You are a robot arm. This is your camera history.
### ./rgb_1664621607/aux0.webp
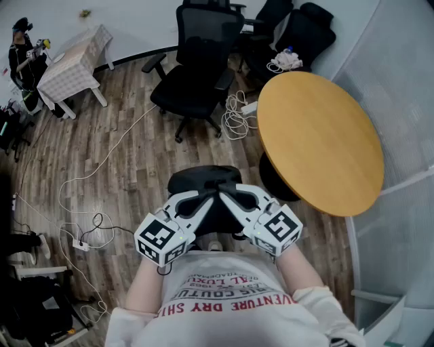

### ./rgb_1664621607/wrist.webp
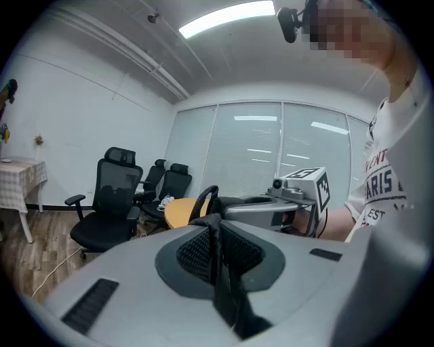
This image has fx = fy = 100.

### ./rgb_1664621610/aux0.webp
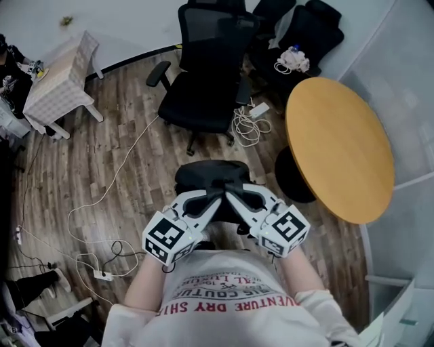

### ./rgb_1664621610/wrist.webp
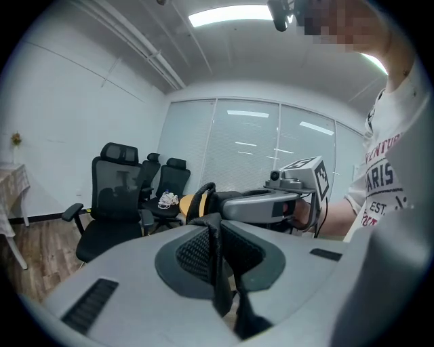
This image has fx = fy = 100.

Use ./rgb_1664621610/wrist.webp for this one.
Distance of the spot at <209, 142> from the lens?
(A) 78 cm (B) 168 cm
(B)
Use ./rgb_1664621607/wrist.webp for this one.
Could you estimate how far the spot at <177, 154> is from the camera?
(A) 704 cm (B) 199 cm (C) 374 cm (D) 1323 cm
(B)
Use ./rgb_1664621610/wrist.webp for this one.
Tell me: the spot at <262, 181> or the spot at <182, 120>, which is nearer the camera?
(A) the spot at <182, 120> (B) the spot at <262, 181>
(B)
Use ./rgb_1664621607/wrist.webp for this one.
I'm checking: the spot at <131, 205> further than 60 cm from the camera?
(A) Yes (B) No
(A)
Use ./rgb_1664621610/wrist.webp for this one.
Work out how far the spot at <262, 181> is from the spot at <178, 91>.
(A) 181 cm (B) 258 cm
(B)
